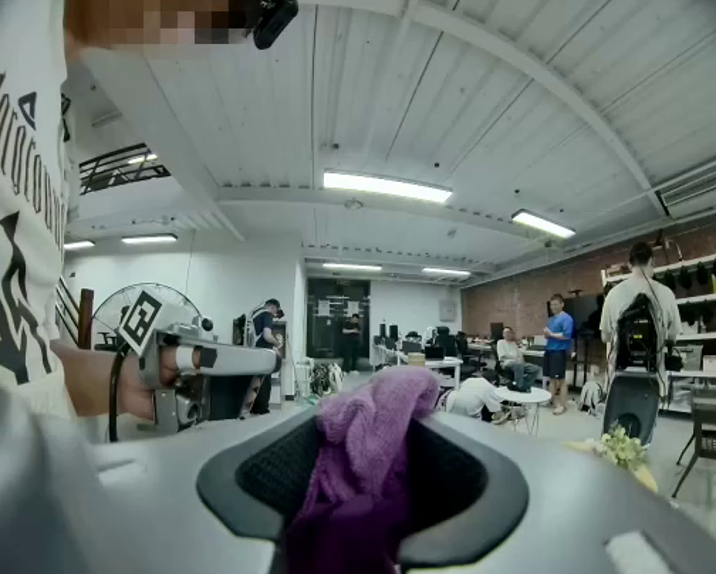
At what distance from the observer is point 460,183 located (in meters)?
2.296

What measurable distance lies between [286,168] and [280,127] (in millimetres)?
581

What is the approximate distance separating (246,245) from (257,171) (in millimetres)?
1781

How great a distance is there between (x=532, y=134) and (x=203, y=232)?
5004 mm

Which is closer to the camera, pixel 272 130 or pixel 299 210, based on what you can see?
pixel 272 130

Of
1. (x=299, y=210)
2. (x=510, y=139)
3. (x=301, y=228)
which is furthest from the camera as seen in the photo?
(x=301, y=228)

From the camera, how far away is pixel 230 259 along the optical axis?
3.557m

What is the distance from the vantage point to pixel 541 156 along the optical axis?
1597 mm

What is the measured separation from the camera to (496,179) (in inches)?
83.25

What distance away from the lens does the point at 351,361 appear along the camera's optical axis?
15.944 feet

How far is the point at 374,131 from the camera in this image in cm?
169.0

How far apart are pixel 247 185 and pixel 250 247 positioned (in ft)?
4.729

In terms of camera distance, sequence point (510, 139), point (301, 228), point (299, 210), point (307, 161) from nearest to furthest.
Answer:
point (510, 139) → point (307, 161) → point (299, 210) → point (301, 228)

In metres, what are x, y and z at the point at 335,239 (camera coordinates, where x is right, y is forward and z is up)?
(-0.433, 4.171, 0.937)

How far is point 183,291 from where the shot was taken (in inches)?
131.36

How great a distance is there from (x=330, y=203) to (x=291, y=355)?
2387 mm

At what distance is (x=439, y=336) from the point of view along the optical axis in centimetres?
400.5

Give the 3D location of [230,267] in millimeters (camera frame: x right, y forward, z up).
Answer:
(-2261, 3527, 364)

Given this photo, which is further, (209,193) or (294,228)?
(294,228)

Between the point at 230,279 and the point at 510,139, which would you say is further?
the point at 230,279

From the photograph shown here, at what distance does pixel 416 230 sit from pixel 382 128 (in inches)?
87.08

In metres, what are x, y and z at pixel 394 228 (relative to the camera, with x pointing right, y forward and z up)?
(0.620, 3.632, 1.026)

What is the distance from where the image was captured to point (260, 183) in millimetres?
2426
